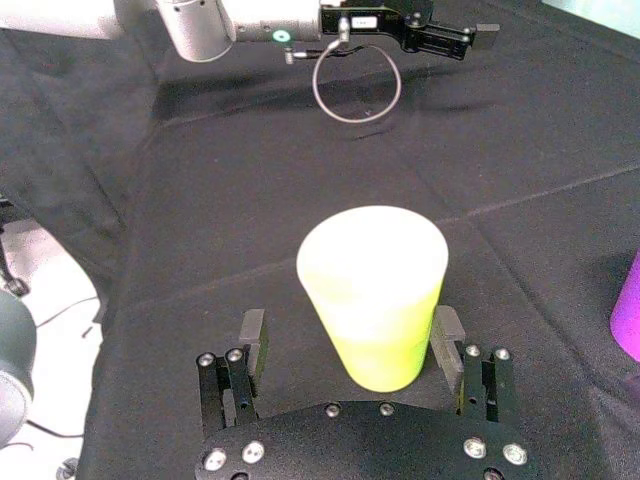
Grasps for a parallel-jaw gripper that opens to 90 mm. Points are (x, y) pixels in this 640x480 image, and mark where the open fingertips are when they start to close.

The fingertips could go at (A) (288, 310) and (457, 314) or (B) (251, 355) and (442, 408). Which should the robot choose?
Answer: A

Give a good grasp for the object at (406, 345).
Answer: [[286, 301], [465, 294]]

